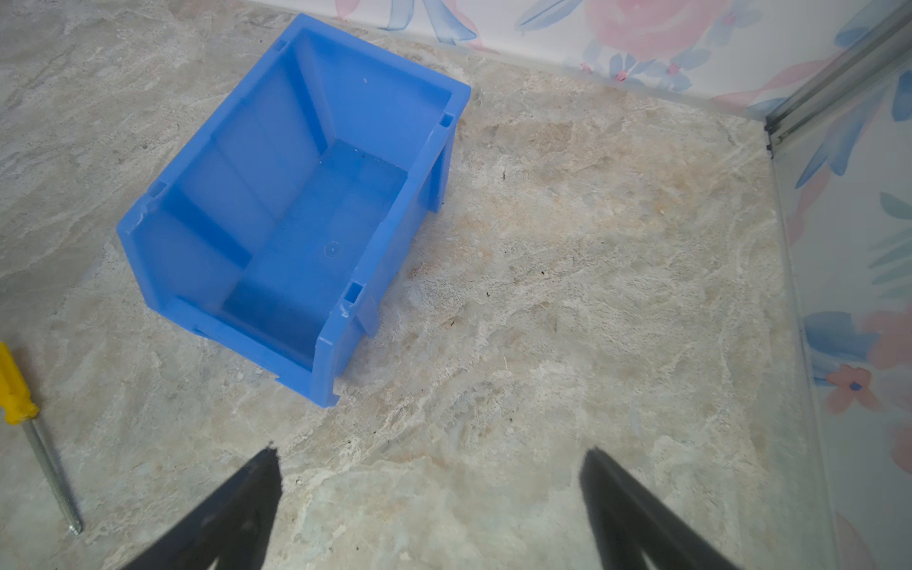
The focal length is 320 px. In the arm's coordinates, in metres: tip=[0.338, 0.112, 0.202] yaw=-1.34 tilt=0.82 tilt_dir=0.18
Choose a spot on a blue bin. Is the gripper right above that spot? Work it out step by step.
Blue bin: at (267, 234)
Spot straight below the gripper: (420, 428)
Error right in the image: about -0.149 m
Error up in the image: about 0.165 m
Image right, in the arm's axes = (cos(yaw), sin(yaw)) = (cos(-1.34), sin(-1.34)) = (0.229, -0.973)
Image up, in the arm's axes = (-sin(yaw), cos(yaw)) = (0.973, 0.229)
Move = error right * image right + error up * image up = -0.149 * (0.229, -0.973) + 0.165 * (0.973, 0.229) = (0.126, 0.183) m
New position = tip + move = (0.338, 0.112) + (0.126, 0.183) = (0.464, 0.295) m
Length of the move = sqrt(0.126^2 + 0.183^2) = 0.222 m
Lined up (within 0.02 m)? 0.222 >= 0.02, so no
